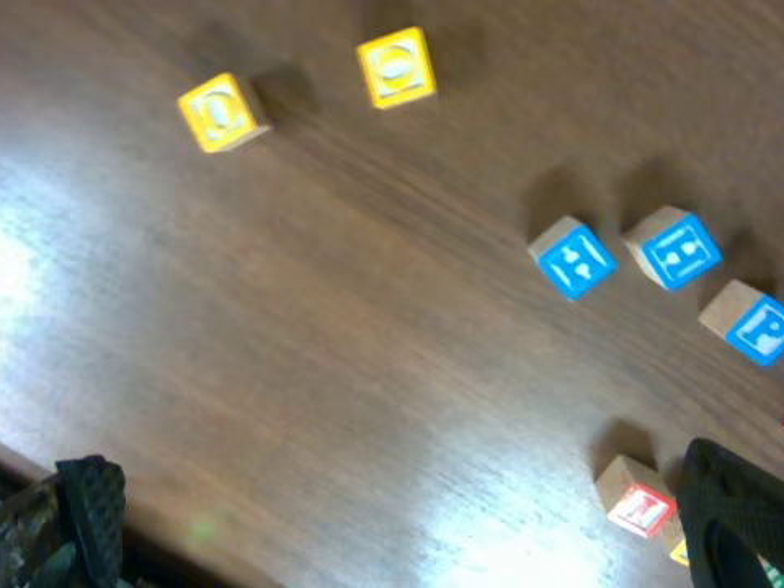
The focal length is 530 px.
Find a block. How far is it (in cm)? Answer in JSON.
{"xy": [748, 319], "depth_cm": 27.6}
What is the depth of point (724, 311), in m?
0.29
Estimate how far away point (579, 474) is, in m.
0.35
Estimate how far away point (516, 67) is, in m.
0.28
